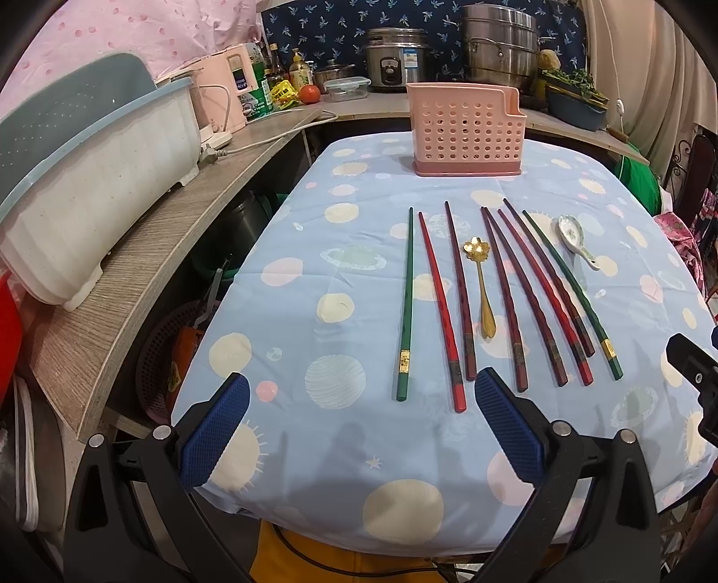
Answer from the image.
Does the surface at (577, 344) appear deeper in the image than the surface at (305, 292)?
=> No
Not the pixel distance, the real one: how far is the surface at (577, 344) from the surface at (305, 292) (centimetres)? Leave out the unit.
=> 26.2
What's the range from the camera to the surface at (211, 100) (centimetres)? Leave out the unit.
=> 48.5
Using depth, how far is the surface at (487, 123) from the surface at (211, 100) (centimetres)? Leave out the unit.
=> 61.9
Find the distance between the surface at (443, 174) and the camera. Use centimetres. Leave out the unit.
=> 39.2
Find the real distance, not the image one, between the surface at (443, 174) and the surface at (362, 119). Use centimetres. Leave out the unit.
=> 37.0
distance camera the surface at (362, 119)
Use centimetres. Leave out the unit.
=> 62.1
